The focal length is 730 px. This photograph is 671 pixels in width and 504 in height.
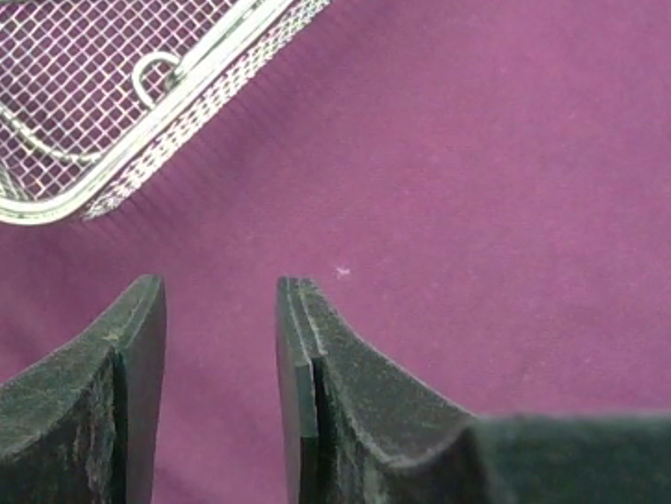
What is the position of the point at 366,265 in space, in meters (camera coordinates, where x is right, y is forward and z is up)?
(0.011, 0.278, -0.005)

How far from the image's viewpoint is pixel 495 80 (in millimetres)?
286

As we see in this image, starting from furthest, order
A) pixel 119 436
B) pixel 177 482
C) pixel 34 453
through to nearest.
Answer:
pixel 177 482 > pixel 119 436 > pixel 34 453

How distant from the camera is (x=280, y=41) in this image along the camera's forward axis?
0.827 ft

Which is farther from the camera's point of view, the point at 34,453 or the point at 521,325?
the point at 521,325

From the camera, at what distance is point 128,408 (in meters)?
0.098

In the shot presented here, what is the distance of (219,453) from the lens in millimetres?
268

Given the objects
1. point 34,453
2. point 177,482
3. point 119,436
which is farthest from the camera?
point 177,482

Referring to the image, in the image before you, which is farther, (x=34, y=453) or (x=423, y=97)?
(x=423, y=97)

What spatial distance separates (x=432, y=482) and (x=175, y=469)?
0.240 meters

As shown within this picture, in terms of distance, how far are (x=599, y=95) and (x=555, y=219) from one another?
0.052 meters

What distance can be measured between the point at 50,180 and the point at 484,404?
0.182 metres

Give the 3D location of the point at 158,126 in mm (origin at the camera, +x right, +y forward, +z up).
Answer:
(-51, 206, 36)

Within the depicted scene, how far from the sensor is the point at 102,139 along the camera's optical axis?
0.272 m

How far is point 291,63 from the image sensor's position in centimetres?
27.9

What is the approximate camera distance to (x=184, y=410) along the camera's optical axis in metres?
0.268

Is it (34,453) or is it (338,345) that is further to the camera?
(338,345)

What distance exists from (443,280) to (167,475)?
0.124 m

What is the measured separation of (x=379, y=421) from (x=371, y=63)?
223mm

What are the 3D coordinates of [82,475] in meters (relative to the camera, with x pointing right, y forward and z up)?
(-0.026, 0.073, -0.023)

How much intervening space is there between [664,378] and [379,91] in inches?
5.87

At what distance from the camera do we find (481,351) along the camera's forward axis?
279mm

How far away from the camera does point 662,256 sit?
0.287 metres
